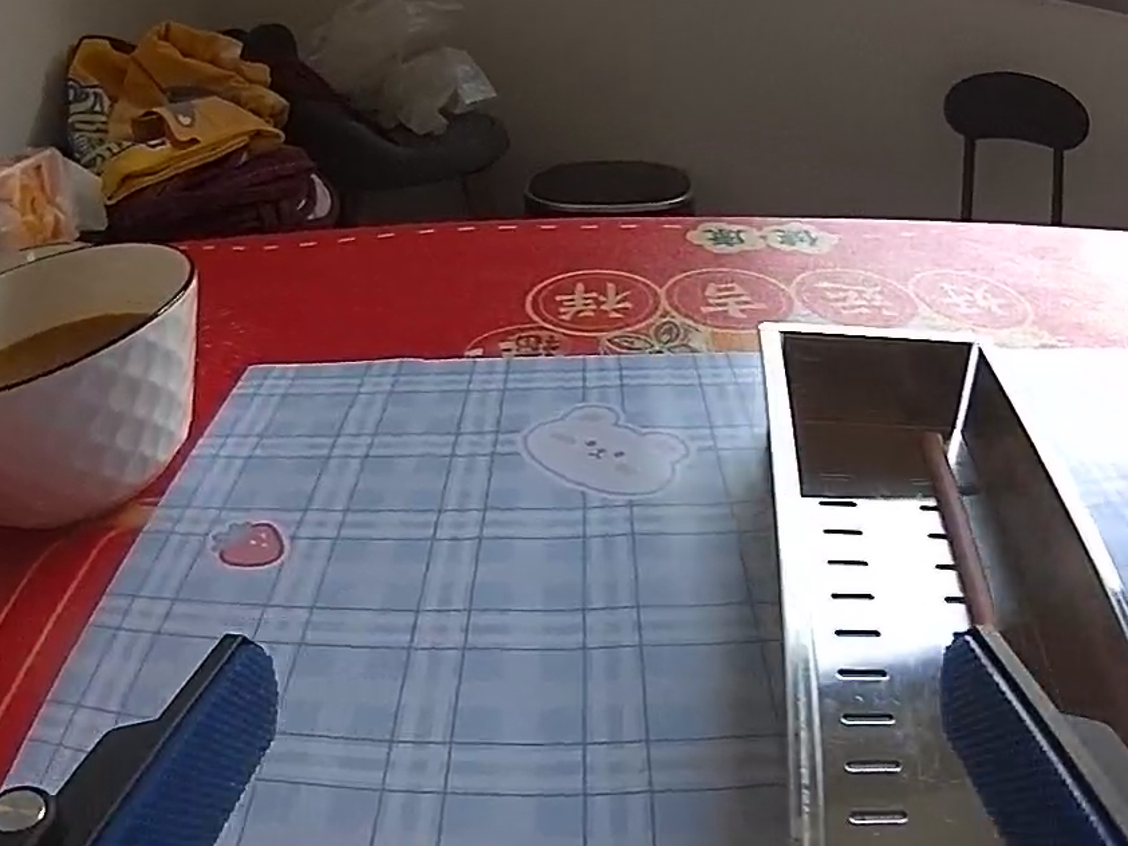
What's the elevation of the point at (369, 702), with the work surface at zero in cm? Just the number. 0.0
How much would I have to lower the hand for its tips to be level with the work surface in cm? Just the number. 8.2
